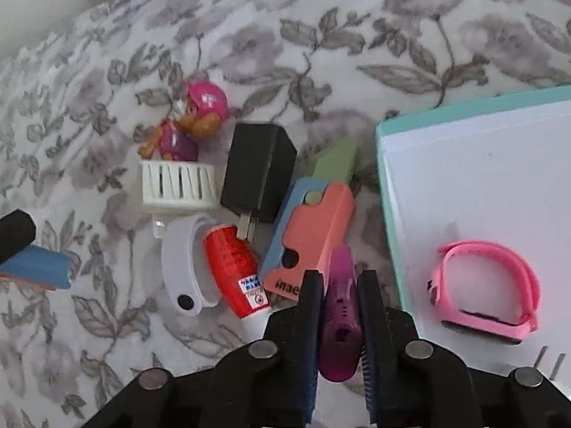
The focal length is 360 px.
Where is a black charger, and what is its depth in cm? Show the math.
Position in the image: (257, 172)
Opposite edges: (244, 238), (270, 123)
Apparent size = √((270 - 244)² + (238 - 123)²) = 118 px
True size ≈ 6.8 cm
Depth = focal length × true size / apparent size = 360 × 6.8 / 118 = 20.7 cm
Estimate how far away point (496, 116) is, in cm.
20.7
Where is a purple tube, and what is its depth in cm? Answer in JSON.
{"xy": [339, 311], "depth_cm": 9.7}
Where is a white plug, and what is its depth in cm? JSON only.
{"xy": [554, 371], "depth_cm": 15.3}
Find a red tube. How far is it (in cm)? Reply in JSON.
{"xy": [235, 270], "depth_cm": 19.0}
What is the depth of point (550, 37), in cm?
24.2
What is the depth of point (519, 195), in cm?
19.7
